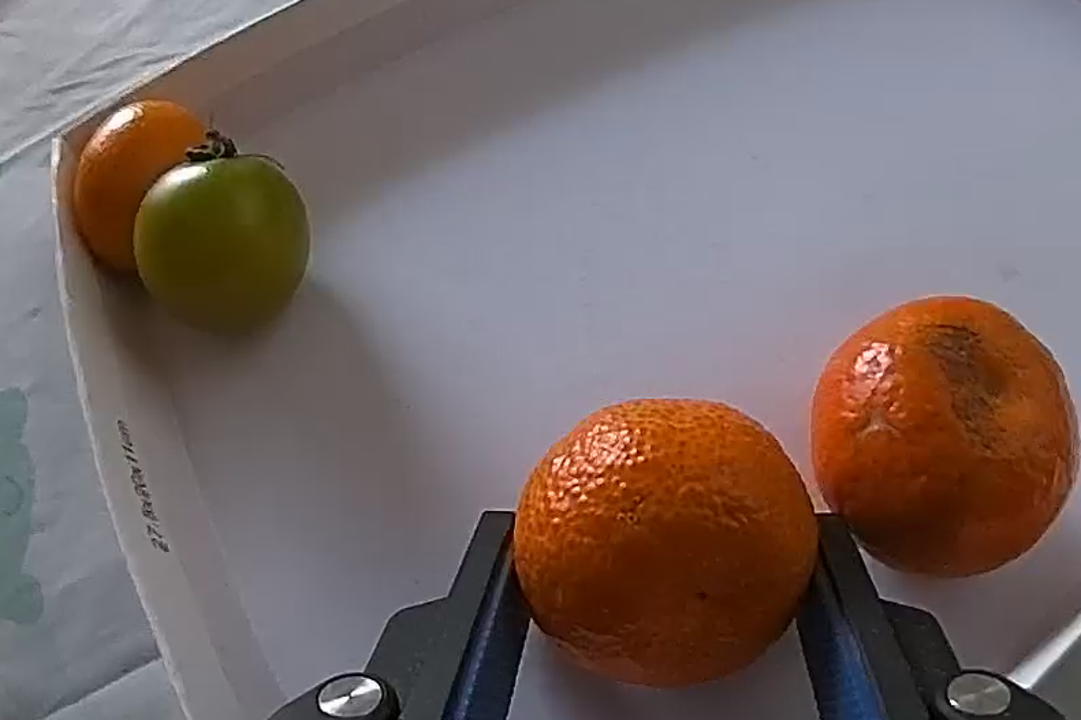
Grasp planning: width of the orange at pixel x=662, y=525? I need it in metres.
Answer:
0.037
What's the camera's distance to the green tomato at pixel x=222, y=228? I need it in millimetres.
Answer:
140
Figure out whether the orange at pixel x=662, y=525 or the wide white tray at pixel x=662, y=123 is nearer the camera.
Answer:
orange
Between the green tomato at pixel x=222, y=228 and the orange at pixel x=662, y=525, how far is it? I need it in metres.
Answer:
0.100
